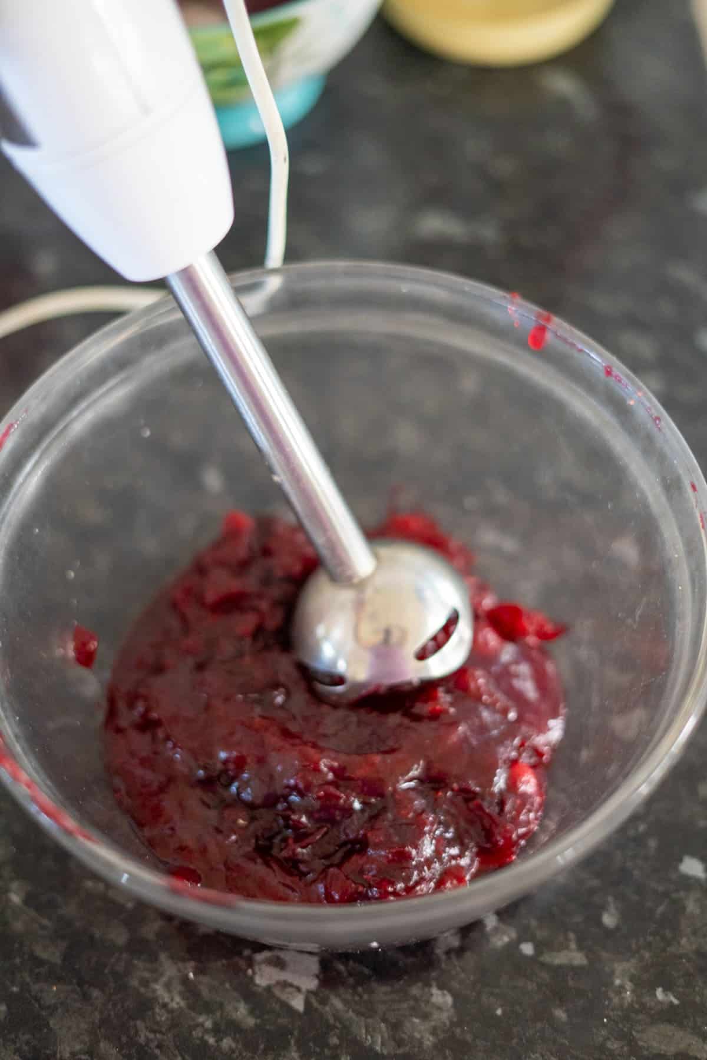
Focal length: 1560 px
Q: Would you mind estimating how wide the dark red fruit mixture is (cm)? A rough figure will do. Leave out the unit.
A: 15
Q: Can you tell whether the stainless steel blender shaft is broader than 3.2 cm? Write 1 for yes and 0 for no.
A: 0
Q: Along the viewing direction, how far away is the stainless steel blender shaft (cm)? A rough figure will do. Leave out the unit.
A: 51
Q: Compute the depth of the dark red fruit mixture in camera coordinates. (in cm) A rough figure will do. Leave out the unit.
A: 52
